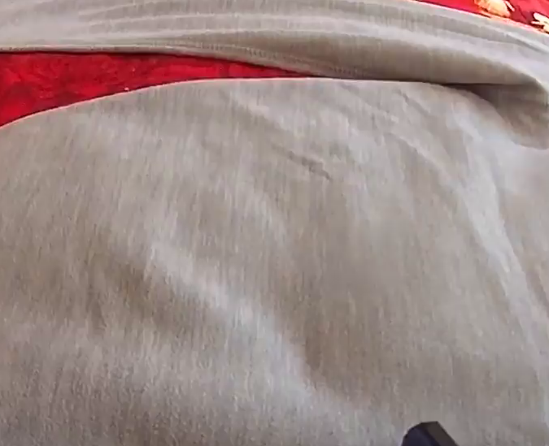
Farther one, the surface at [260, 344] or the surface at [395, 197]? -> The surface at [395, 197].
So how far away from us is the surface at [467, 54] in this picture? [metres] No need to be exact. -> ~0.24 meters.
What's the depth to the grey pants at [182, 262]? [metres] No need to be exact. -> ~0.14 meters.
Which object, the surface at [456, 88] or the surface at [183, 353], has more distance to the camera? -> The surface at [456, 88].
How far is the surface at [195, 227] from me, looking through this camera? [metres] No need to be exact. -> ~0.15 meters.
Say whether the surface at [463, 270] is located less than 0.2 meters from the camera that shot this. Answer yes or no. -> Yes.
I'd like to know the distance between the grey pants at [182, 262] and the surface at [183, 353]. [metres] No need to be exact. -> ~0.03 meters.
